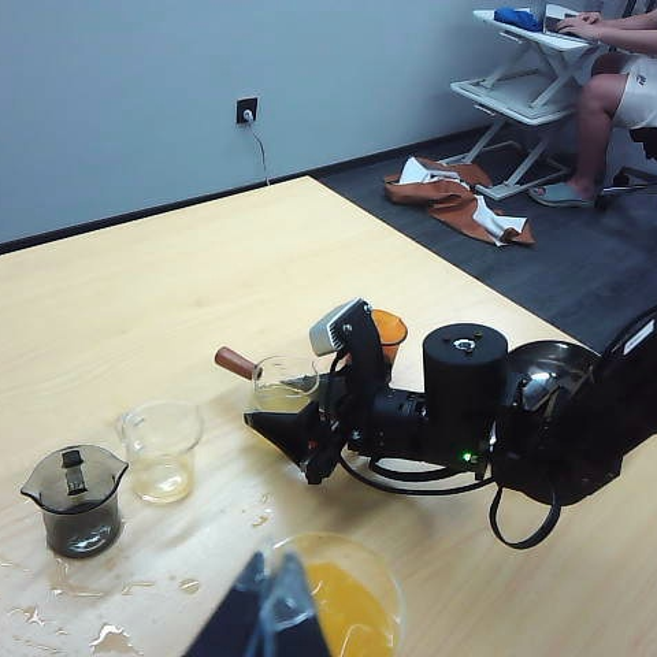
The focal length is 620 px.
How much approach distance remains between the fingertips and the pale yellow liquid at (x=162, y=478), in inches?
roughly 12.8 in
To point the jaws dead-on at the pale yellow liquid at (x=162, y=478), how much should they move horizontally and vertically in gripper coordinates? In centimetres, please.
13.4 cm to the left, 27.8 cm down
